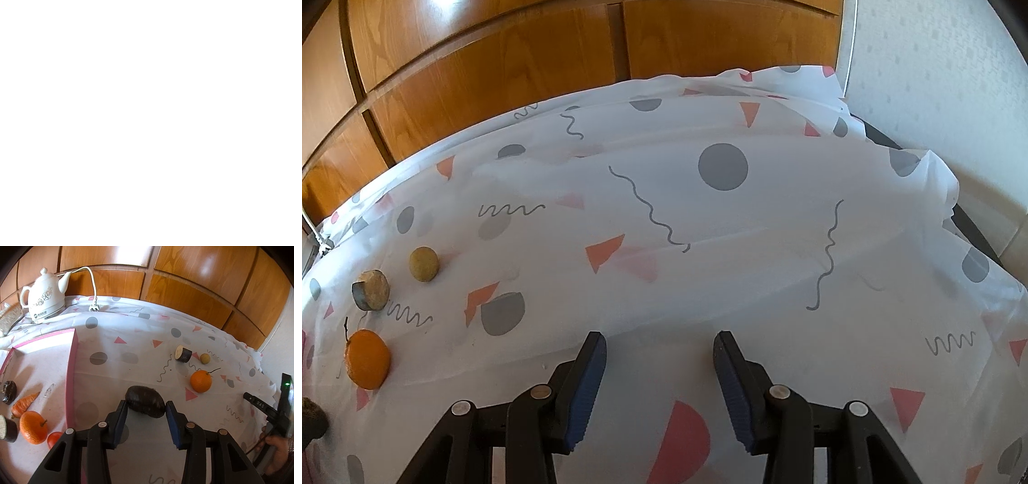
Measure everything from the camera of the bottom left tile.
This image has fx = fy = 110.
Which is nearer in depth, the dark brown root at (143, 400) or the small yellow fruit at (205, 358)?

the dark brown root

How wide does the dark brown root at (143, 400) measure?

29mm

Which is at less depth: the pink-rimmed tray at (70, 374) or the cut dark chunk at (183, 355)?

the pink-rimmed tray

